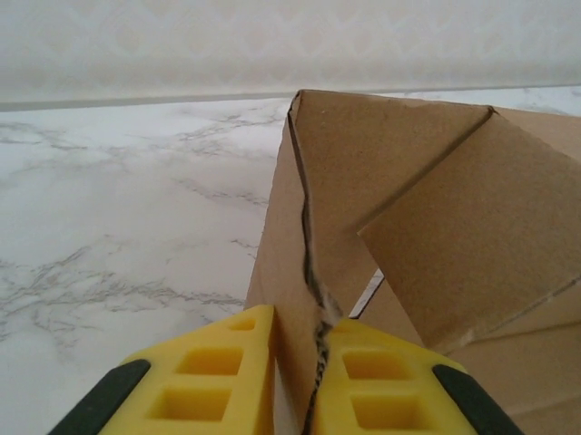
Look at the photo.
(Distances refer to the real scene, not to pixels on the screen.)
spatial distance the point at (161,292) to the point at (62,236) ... 0.089m
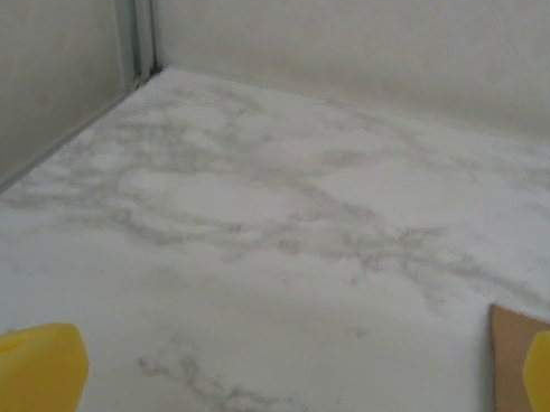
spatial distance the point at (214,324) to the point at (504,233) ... 0.217m
